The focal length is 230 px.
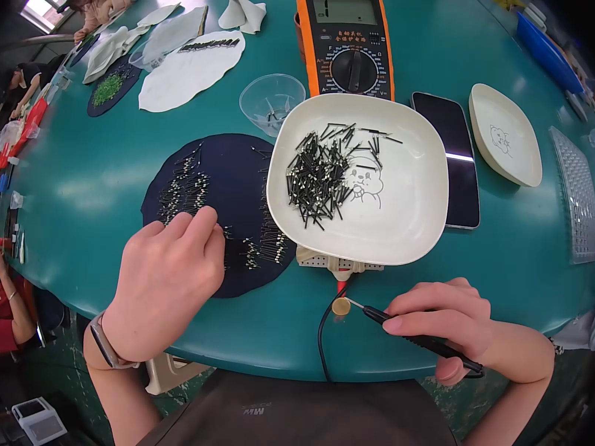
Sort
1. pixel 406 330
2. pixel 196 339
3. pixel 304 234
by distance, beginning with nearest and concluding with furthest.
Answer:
pixel 406 330 → pixel 304 234 → pixel 196 339

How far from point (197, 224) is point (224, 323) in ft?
0.393

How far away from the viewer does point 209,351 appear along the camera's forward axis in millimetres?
214

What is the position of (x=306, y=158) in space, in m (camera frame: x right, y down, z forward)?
(0.008, -0.058, 0.198)

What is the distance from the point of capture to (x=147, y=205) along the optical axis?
0.245m

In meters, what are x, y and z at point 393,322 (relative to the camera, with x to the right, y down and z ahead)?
(0.064, 0.063, 0.130)

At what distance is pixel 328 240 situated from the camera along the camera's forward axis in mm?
187

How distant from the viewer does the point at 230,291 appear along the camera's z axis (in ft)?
0.726

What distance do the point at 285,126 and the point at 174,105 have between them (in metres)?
0.205

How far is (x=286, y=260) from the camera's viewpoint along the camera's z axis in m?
0.223

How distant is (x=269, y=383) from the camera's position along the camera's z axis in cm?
25.4

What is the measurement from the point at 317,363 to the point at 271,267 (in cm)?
11.4

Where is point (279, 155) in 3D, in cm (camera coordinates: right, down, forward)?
(-1.5, -5.7, 18.7)

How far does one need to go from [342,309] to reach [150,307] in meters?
0.146

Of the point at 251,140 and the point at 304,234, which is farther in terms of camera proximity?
the point at 251,140

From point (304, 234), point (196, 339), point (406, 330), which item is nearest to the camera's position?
point (406, 330)

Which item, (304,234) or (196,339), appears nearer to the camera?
(304,234)

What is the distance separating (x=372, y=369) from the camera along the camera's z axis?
0.196 metres

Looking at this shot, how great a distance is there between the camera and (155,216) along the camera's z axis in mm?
241

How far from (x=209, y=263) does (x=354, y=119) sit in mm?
183

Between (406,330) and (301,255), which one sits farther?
(301,255)

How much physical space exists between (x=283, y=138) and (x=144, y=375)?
0.667 meters

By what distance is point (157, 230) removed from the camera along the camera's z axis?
5.93 inches
